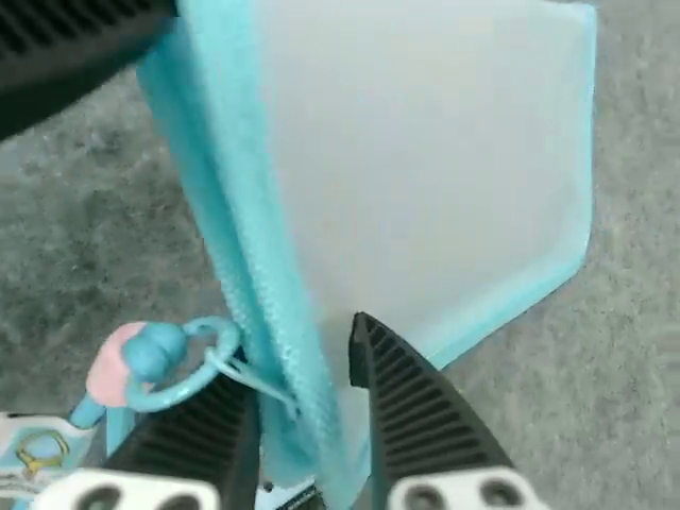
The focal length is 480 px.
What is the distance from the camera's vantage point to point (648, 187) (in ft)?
0.887

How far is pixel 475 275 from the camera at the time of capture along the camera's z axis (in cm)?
19.8

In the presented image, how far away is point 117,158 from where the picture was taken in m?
0.181

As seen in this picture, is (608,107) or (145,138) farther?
(608,107)

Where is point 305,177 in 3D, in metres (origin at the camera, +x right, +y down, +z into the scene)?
(-0.013, -0.023, 0.139)

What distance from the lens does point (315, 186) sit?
0.464 ft

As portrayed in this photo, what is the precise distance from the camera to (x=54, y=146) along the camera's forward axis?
0.175 meters

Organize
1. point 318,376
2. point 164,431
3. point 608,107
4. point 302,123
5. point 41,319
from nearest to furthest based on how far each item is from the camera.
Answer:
1. point 164,431
2. point 318,376
3. point 302,123
4. point 41,319
5. point 608,107

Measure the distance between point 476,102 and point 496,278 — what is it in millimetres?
74

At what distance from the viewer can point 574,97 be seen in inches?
9.28

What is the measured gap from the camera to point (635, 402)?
25.9 cm

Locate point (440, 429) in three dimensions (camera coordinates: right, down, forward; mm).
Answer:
(17, 32, 89)

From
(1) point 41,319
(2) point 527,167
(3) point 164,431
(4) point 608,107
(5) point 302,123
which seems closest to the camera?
(3) point 164,431

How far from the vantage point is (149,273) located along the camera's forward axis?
0.183 metres

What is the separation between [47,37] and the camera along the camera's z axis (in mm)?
68

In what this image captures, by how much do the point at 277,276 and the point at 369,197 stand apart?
61mm

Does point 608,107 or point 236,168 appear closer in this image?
point 236,168

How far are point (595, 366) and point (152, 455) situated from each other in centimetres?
23.7

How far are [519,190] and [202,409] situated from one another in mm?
167

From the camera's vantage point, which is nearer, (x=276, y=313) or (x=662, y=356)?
(x=276, y=313)

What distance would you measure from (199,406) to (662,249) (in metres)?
0.274

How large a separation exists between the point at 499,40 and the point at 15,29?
0.179 m

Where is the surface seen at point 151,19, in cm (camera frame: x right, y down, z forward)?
(-3.4, -4.1, 8.3)
